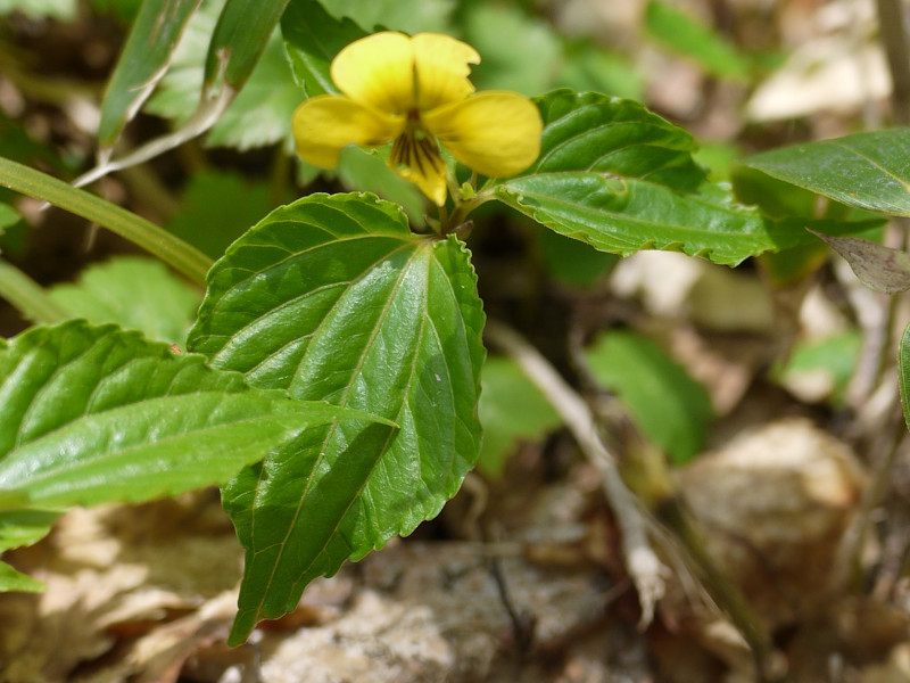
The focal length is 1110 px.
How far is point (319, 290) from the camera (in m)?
0.095
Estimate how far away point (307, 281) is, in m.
0.095
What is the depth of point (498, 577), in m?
0.135
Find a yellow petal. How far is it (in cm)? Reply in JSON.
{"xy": [489, 131], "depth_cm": 8.9}
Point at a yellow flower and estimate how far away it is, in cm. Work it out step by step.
Position in the image: (419, 110)
Edge pixels: (305, 101), (539, 131)
Apparent size = √((539 - 305)² + (131 - 101)²) = 236 px
Real size ≈ 1.9 cm
Depth = focal length × real size / apparent size = 1110 × 1.9 / 236 = 8.9 cm
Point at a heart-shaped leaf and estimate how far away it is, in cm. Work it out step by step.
Position in the image: (344, 354)
Edge pixels: (292, 607), (364, 197)
Apparent size = √((364 - 292)² + (607 - 197)²) = 416 px
Real size ≈ 3.5 cm
Depth = focal length × real size / apparent size = 1110 × 3.5 / 416 = 9.3 cm
